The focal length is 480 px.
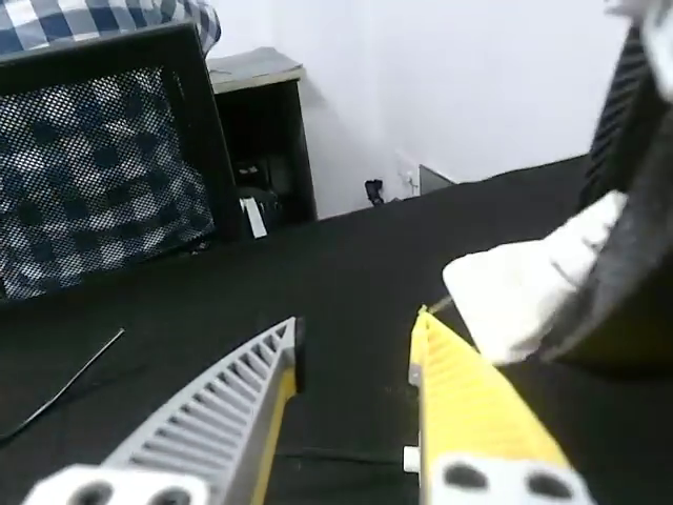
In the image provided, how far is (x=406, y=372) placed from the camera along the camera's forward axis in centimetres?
29.5

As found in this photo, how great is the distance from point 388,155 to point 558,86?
70.8 centimetres

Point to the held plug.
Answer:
[515, 296]

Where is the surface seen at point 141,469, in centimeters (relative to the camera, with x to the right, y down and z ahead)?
(-3.0, 3.6, 7.7)

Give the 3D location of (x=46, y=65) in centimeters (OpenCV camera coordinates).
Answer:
(-26.4, -17.1, 45.2)

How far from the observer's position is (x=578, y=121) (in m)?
0.928

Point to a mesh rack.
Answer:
(96, 179)

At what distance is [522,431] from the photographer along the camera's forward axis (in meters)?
0.086

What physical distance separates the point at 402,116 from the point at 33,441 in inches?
52.78

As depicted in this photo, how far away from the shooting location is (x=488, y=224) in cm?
43.7

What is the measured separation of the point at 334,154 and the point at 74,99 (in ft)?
3.968

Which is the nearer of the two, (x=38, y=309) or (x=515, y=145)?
(x=38, y=309)

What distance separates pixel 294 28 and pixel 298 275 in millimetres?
1250

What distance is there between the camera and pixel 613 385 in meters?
0.268

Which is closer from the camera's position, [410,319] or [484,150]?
[410,319]

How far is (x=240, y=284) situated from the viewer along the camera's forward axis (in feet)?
1.319

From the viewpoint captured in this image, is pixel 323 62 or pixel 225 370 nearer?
pixel 225 370

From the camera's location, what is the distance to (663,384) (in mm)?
264

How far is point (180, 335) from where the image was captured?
1.161 feet
